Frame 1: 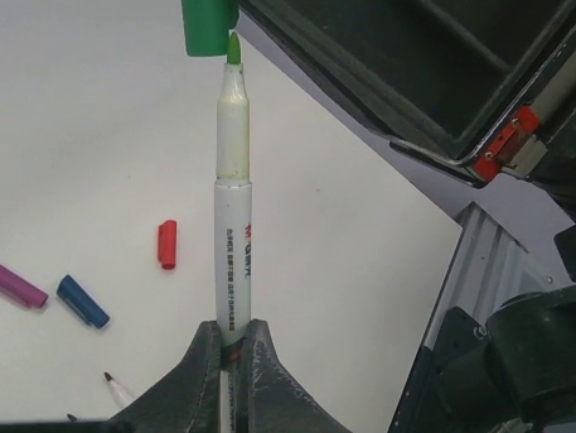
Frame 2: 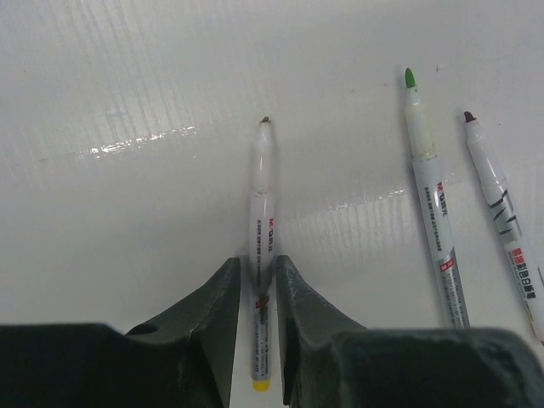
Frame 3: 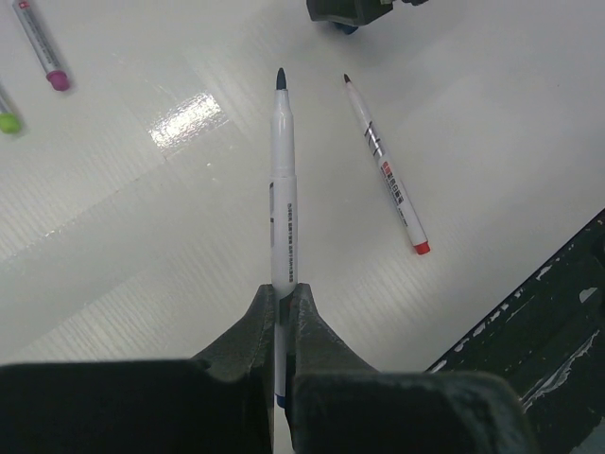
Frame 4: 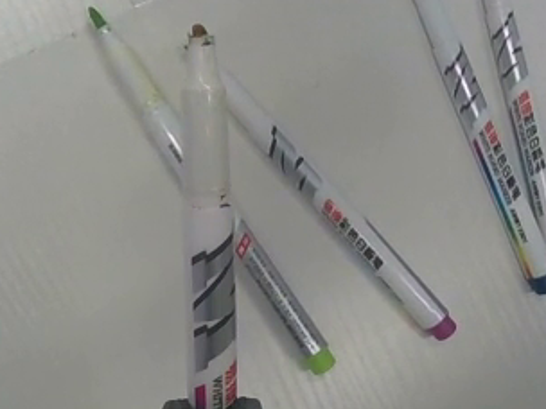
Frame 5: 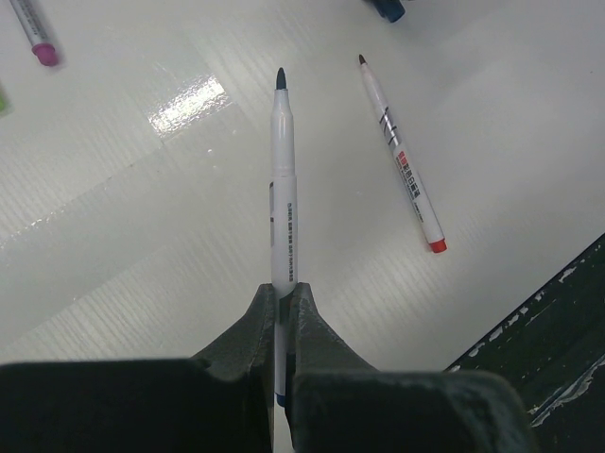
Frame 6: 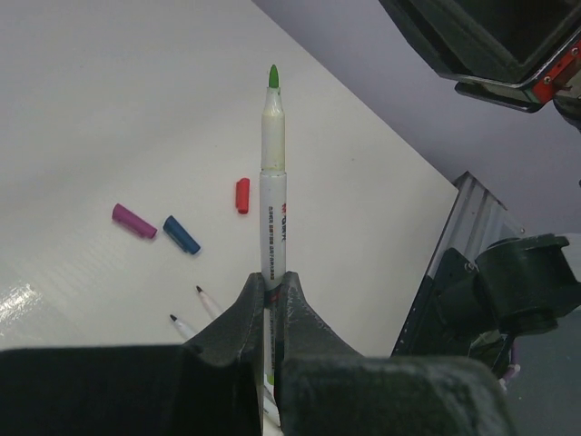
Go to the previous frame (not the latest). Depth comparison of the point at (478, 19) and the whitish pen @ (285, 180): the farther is the point at (478, 19).
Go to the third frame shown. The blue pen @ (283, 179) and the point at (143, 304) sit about 140mm from each other.
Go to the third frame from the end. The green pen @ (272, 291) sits 225mm from the camera.
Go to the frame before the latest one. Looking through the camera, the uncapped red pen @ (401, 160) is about 230mm away.
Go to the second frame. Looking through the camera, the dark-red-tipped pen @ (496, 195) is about 140mm away.
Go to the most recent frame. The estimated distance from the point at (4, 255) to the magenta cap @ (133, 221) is 94mm.
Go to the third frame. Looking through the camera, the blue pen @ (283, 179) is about 131mm away.
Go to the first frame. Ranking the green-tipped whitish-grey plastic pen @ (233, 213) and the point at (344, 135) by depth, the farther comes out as the point at (344, 135).
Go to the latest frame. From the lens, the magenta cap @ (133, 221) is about 311mm away.
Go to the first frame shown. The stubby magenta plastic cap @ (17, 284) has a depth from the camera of 300mm.
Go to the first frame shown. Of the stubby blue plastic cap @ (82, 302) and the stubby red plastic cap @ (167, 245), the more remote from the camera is the stubby red plastic cap.
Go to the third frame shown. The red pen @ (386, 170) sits 250mm from the camera.
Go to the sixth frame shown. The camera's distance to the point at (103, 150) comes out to 341mm.
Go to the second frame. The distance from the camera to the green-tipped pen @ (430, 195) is 139mm.
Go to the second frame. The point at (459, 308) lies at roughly 156mm from the camera.
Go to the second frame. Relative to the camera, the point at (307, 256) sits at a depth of 149mm.
